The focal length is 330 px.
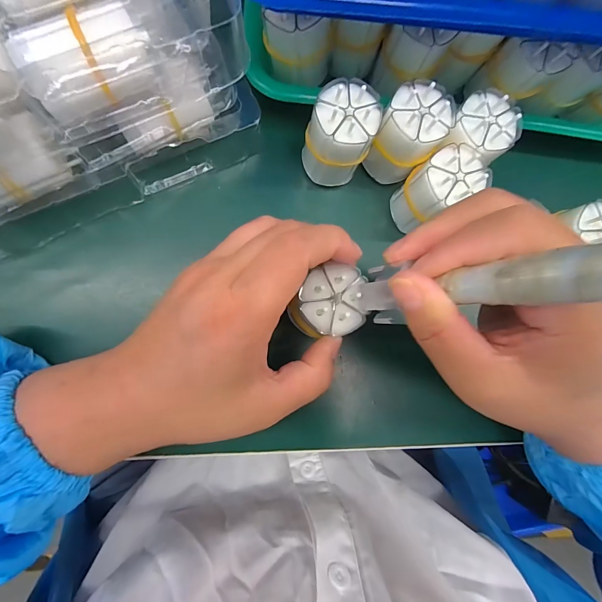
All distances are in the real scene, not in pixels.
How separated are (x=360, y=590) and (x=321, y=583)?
0.022m

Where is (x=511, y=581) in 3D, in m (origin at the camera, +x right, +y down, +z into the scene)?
(0.108, 0.143, 0.171)

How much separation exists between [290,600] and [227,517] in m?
0.069

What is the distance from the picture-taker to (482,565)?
17.6cm

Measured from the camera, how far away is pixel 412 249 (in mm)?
151

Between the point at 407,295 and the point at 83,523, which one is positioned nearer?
the point at 407,295

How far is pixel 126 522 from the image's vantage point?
0.260 meters

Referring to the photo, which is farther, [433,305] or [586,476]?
[586,476]

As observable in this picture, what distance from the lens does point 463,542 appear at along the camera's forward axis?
185 millimetres

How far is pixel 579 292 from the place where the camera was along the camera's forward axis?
9.3cm

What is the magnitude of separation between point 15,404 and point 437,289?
0.194 m

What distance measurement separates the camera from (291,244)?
0.454ft

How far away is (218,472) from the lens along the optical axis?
0.297 meters

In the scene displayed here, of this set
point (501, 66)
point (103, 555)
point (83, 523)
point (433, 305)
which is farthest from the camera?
point (83, 523)

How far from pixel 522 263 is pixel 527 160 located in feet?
0.735

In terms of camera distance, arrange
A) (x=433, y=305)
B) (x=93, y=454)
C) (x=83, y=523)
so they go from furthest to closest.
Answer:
(x=83, y=523)
(x=93, y=454)
(x=433, y=305)

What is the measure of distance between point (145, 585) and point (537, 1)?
36.0cm

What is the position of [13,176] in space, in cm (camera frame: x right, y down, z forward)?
(-15.7, -6.8, 18.3)

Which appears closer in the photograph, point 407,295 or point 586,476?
point 407,295

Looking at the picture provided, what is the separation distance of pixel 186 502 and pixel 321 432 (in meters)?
0.132

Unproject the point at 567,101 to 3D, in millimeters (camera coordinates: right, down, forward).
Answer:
(185, -139, 232)

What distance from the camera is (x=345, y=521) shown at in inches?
8.64

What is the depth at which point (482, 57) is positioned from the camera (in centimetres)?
22.0
